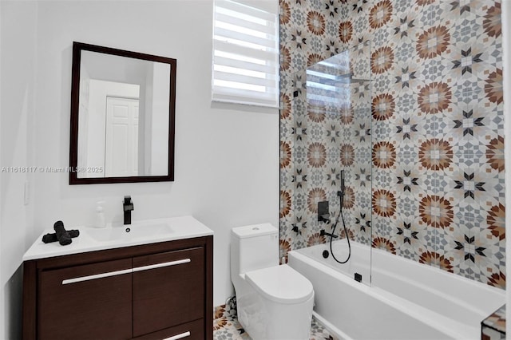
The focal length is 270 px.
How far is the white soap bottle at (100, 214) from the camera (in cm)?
168.1
